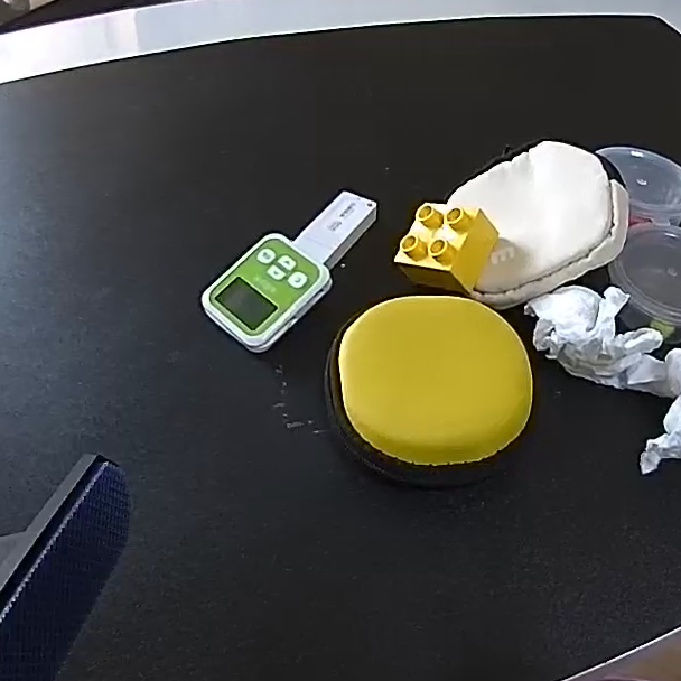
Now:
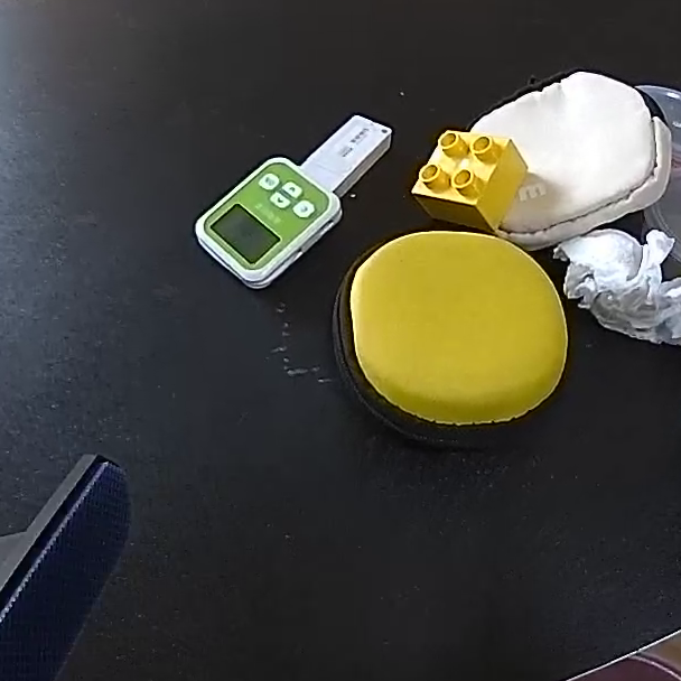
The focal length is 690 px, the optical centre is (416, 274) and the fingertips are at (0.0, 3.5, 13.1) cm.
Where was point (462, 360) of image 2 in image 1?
[440, 408]
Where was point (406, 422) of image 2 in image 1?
[389, 465]
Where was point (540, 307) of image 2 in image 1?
[508, 359]
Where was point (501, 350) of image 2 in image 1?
[474, 398]
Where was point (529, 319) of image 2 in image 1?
[498, 370]
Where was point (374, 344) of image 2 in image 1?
[360, 397]
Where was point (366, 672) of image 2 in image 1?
out of view
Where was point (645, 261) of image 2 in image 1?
[601, 314]
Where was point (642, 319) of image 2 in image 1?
[603, 367]
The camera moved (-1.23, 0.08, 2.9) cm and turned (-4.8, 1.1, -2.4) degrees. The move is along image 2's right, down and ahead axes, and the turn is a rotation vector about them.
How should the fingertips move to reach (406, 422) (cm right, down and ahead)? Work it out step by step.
Match in image 1: (389, 465)
Lens distortion: small
Without the rotation = (389, 465) rotated by (4.8, -1.1, 2.4) degrees = (370, 403)
Disparity in x = 370 - 406 = -36 px
Pixels from centre = 370 - 416 = -46 px
Depth = (focal length * move right - pixels from centre * move ahead) / disparity = (690 * (-1.23) - (-46) * 2.9) / (-36) = (-848.7 - (-133.4)) / (-36) = -715.3 / (-36) = 19.9 cm
Right of the camera = (x - centre x) * depth / focal length = (406 - 416) * 19.9 / 690 = -0.3 cm
Down from the camera = (y - centre y) * depth / focal length = (422 - 274) * 19.9 / 690 = 4.3 cm
Offset = (right, down, depth) - fingertips = (-0.3, 4.3, 19.9) - (0.0, 3.5, 13.1) = (-0.3, 0.8, 6.8) cm
Would the fingertips close on that exact spot? no
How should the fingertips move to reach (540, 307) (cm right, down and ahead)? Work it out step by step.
Match in image 1: (508, 359)
Lens distortion: small
Without the rotation = (508, 359) rotated by (4.8, -1.1, 2.4) degrees = (492, 304)
Disparity in x = 492 - 540 = -48 px
Pixels from centre = 492 - 416 = 76 px
Depth = (focal length * move right - pixels from centre * move ahead) / disparity = (690 * (-1.23) - 76 * 2.9) / (-48) = (-848.7 - 220.4) / (-48) = -1069.1 / (-48) = 22.3 cm
Right of the camera = (x - centre x) * depth / focal length = (540 - 416) * 22.3 / 690 = 4.0 cm
Down from the camera = (y - centre y) * depth / focal length = (307 - 274) * 22.3 / 690 = 1.1 cm
Offset = (right, down, depth) - fingertips = (4.0, 1.1, 22.3) - (0.0, 3.5, 13.1) = (4.0, -2.4, 9.2) cm
Would the fingertips close on that exact spot? no
